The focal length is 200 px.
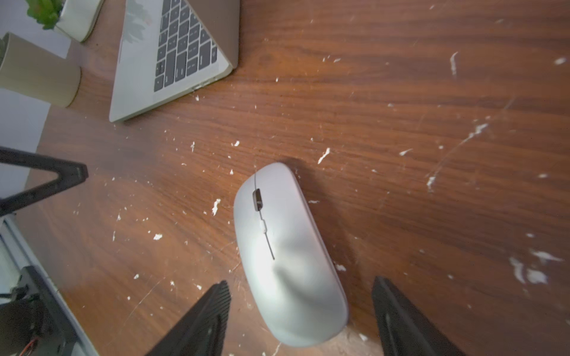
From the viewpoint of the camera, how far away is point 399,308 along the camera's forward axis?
0.075 metres

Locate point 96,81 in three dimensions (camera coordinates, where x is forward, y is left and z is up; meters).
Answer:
(0.345, 0.342, 0.159)

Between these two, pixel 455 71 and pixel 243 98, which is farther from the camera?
pixel 243 98

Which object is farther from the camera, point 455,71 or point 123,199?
point 123,199

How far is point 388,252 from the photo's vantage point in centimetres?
11.8

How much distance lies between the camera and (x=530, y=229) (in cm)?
9.4

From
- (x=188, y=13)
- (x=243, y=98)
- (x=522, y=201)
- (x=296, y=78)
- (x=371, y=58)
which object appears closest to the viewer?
(x=522, y=201)

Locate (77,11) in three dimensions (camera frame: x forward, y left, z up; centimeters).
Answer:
(36.4, 39.6, 28.6)

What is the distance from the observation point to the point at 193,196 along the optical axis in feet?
0.647

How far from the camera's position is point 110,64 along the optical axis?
13.00 inches

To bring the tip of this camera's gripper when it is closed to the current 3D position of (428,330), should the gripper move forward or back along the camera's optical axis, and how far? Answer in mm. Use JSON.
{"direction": "back", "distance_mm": 30}

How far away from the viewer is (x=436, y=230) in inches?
4.31

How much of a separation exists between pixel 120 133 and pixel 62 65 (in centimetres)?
21.5

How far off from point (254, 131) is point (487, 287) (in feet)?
0.574

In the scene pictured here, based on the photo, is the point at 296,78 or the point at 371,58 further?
the point at 296,78

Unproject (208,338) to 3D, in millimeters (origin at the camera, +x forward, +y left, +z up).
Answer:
(79, 34, -59)

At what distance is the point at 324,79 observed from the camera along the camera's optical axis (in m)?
0.152

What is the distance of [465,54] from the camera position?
0.115 m

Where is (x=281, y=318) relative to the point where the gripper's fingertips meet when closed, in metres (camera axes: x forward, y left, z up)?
(0.018, 0.008, -0.023)

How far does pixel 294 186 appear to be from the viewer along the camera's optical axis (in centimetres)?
12.9

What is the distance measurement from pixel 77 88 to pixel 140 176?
0.993 ft

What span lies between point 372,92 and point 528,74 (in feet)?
0.248

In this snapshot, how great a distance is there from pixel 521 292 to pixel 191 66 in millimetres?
299

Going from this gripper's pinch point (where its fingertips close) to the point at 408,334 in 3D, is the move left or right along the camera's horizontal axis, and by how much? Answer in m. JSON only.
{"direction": "right", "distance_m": 0.039}

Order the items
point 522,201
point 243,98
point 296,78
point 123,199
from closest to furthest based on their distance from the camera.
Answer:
point 522,201 < point 296,78 < point 243,98 < point 123,199

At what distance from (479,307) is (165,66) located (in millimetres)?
340

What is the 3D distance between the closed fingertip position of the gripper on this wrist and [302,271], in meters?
0.019
